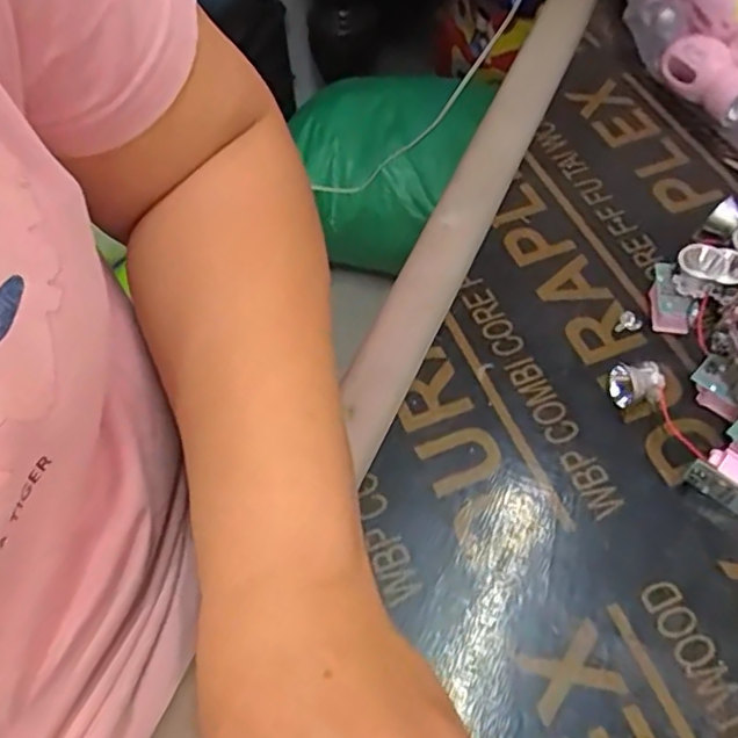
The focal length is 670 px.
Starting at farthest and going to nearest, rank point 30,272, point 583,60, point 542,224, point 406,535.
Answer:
point 583,60 > point 542,224 > point 406,535 > point 30,272

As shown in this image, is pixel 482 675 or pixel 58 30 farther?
pixel 482 675

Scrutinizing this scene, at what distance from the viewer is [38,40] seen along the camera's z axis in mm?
212

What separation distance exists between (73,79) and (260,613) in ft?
0.626

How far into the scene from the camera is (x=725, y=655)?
272mm

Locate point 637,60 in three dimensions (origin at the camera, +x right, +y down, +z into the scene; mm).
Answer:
(187, -215, 470)

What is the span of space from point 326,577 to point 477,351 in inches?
6.16

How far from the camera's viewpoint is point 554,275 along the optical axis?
370 millimetres

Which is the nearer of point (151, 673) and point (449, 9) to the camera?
point (151, 673)

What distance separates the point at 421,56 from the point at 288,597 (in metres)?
1.260

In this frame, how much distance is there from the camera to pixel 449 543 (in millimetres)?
297

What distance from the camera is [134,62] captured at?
9.50 inches

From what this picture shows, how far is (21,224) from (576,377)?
0.254 meters

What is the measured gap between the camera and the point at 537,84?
1.445ft

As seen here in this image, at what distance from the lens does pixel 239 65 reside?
30.9 centimetres

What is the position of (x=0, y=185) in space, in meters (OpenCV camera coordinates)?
(-0.100, -0.050, 0.183)

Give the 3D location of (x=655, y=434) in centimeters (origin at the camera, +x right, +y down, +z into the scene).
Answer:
(13.5, 3.1, 31.9)

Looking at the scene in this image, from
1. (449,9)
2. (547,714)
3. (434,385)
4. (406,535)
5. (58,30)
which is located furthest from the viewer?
(449,9)

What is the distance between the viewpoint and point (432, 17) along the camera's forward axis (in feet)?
4.119

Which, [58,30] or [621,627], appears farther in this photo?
[621,627]

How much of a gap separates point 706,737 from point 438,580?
0.377 feet

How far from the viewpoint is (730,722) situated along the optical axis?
25.8 cm

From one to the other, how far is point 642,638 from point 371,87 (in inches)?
43.11
